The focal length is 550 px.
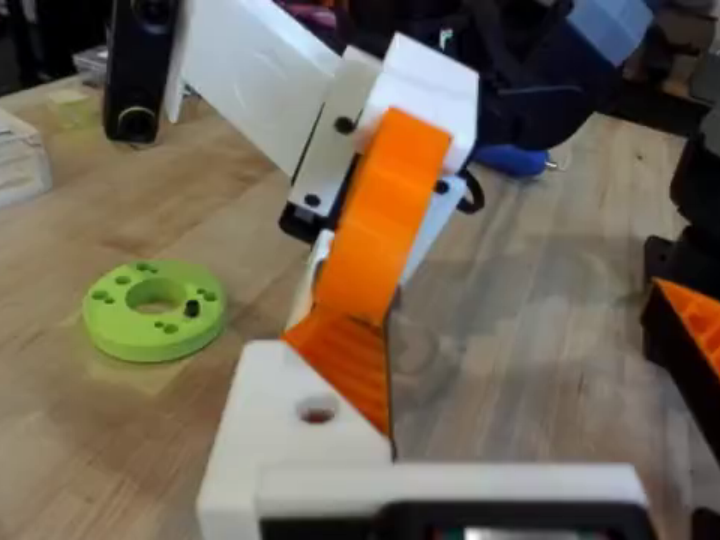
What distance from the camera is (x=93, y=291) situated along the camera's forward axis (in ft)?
1.213

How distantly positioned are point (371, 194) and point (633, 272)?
46.8cm

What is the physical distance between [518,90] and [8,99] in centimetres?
57.5

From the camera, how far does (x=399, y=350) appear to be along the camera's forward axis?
390 millimetres

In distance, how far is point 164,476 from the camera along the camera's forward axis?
294 mm

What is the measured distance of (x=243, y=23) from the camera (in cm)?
24.2

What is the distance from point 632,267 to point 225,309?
0.382 meters

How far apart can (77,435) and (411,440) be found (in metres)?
0.188

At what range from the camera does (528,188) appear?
0.626 metres

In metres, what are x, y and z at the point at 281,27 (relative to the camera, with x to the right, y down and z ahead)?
(-0.034, -0.104, 0.238)

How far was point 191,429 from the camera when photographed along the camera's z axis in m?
0.318

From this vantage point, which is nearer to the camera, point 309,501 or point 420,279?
point 309,501

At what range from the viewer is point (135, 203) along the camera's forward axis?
49.2cm

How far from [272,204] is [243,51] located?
0.277 metres

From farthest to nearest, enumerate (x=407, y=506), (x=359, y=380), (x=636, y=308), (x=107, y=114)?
(x=636, y=308), (x=107, y=114), (x=359, y=380), (x=407, y=506)

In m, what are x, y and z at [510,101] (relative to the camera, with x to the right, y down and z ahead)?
(0.081, -0.091, 0.290)

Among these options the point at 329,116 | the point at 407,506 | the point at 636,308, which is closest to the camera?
the point at 407,506

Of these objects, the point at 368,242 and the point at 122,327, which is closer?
the point at 368,242

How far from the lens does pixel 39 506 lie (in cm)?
27.4

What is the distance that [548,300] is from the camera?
0.460 metres

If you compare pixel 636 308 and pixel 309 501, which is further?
pixel 636 308

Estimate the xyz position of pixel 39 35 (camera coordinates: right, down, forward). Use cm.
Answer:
(-133.5, -98.1, 237.1)

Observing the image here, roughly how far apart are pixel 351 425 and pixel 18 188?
474mm
